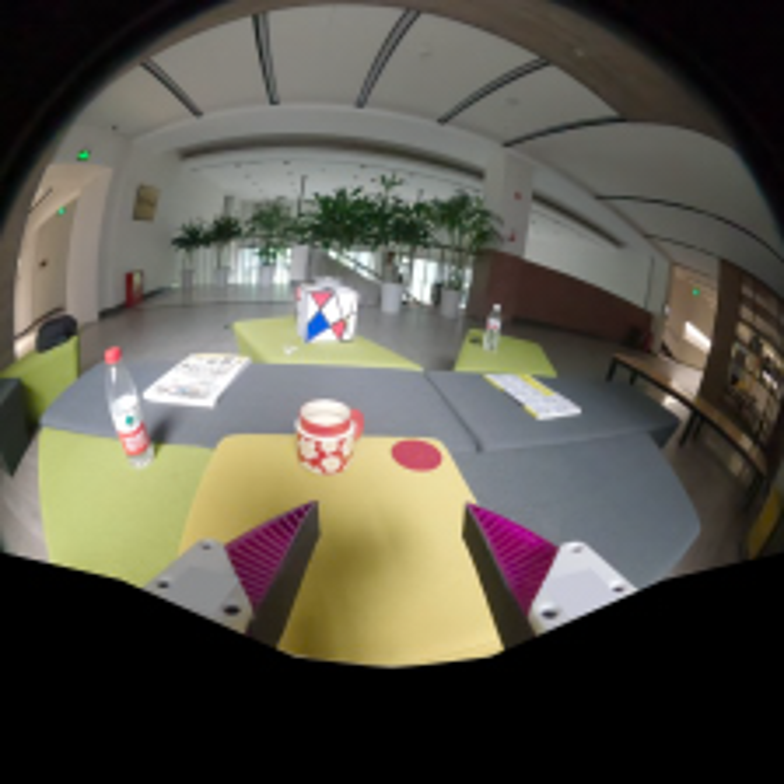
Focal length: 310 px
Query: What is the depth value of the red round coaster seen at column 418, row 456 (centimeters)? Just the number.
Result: 53.2
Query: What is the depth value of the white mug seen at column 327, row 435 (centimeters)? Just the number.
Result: 42.9
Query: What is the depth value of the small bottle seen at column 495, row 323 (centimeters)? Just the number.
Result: 142.4
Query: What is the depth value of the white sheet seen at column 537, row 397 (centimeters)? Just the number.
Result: 95.2
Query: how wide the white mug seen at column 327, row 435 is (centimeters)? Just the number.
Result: 9.5
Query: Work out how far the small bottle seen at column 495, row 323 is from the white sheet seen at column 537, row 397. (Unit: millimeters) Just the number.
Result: 589
